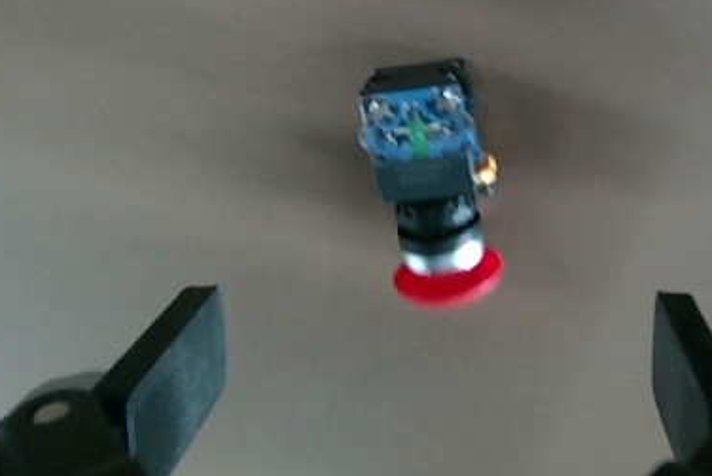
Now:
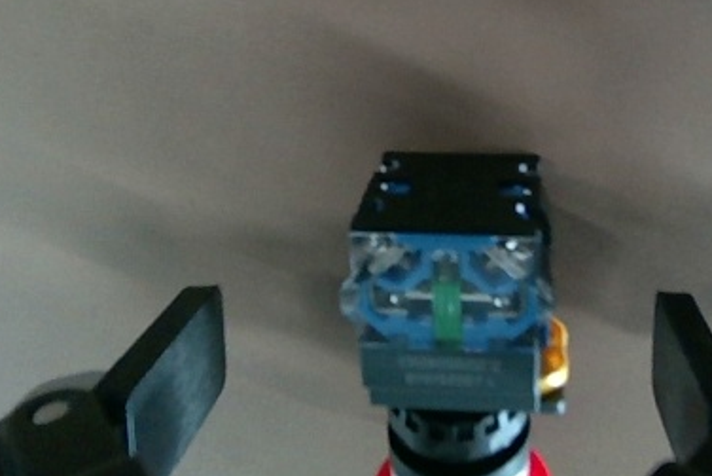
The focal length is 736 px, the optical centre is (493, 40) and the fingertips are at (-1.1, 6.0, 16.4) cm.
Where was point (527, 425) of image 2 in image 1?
[477, 213]
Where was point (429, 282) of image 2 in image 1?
[406, 122]
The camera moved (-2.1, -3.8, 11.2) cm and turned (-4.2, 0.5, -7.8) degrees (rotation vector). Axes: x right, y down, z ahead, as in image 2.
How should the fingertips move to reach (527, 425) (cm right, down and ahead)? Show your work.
In image 1: (477, 213)
Lens distortion: small
With the camera's turn undone = (477, 213) rotated by (4.2, -0.5, 7.8) degrees = (451, 153)
Disparity in y = 153 - 425 = -272 px
Pixels from centre = 153 - 40 = 113 px
Depth = (focal length * move down - pixels from centre * move ahead) / disparity = (736 * (-3.8) - 113 * 11.2) / (-272) = (-2796.8 - 1265.6) / (-272) = -4062.4 / (-272) = 14.9 cm
Right of the camera = (x - centre x) * depth / focal length = (527 - 493) * 14.9 / 736 = 0.7 cm
Down from the camera = (y - centre y) * depth / focal length = (425 - 40) * 14.9 / 736 = 7.8 cm
Offset = (right, down, depth) - fingertips = (0.7, 7.8, 14.9) - (-1.1, 6.0, 16.4) = (1.8, 1.8, -1.5) cm
Would the fingertips close on that exact spot? maybe
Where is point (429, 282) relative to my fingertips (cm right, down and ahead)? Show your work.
In image 1: (406, 122)
Lens distortion: small
With the camera's turn undone = (406, 122) rotated by (4.2, -0.5, 7.8) degrees = (393, 55)
Disparity in y = 55 - 282 = -227 px
Pixels from centre = 55 - 40 = 15 px
Depth = (focal length * move down - pixels from centre * move ahead) / disparity = (736 * (-3.8) - 15 * 11.2) / (-227) = (-2796.8 - 168) / (-227) = -2964.8 / (-227) = 13.1 cm
Right of the camera = (x - centre x) * depth / focal length = (429 - 493) * 13.1 / 736 = -1.1 cm
Down from the camera = (y - centre y) * depth / focal length = (282 - 40) * 13.1 / 736 = 4.3 cm
Offset = (right, down, depth) - fingertips = (-1.1, 4.3, 13.1) - (-1.1, 6.0, 16.4) = (0.0, -1.7, -3.3) cm
Would the fingertips close on that exact spot? no
